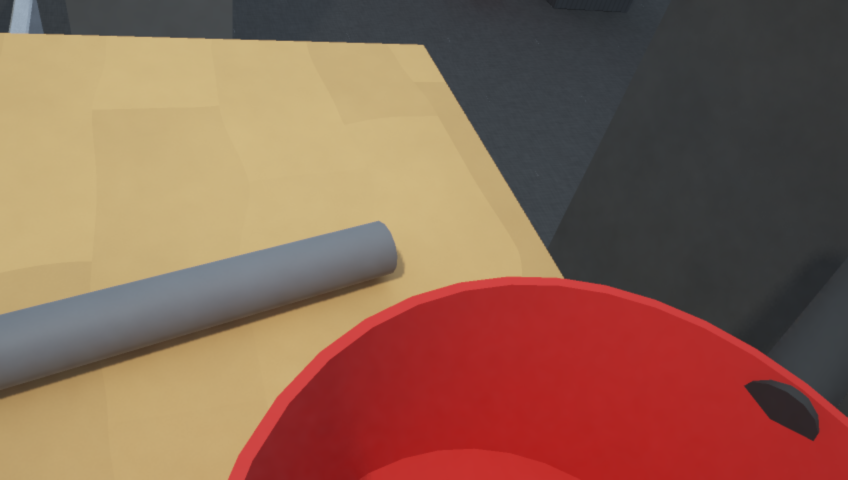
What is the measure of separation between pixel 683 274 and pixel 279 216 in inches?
14.31

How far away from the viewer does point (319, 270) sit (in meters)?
0.263

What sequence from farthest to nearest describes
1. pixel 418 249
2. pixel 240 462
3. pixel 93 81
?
1. pixel 93 81
2. pixel 418 249
3. pixel 240 462

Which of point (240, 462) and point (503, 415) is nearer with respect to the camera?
point (240, 462)

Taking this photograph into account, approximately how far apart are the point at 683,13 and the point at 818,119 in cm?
14.8

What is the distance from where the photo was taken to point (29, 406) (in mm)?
220

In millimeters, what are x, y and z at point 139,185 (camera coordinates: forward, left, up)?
(304, 134, 26)

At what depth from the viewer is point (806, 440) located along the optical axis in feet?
0.575

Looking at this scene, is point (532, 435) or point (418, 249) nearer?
point (532, 435)

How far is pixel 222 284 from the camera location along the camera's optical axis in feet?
0.800

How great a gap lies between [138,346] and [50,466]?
0.152 feet

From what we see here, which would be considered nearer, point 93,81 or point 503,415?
point 503,415

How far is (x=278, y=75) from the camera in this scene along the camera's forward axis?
0.394 meters

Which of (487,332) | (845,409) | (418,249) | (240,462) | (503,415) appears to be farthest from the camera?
(845,409)

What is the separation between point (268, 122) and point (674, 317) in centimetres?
25.3

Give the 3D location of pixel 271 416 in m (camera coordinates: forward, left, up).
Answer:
(0.134, 0.032, -0.037)

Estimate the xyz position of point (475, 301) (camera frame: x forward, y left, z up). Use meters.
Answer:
(0.176, -0.014, -0.017)

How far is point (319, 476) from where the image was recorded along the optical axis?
0.629ft

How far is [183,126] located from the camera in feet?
1.120

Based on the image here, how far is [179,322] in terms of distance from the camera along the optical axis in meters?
0.237

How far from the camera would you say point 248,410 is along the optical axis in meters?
0.236

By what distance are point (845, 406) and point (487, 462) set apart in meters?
0.303

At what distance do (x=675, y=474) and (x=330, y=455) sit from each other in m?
0.114
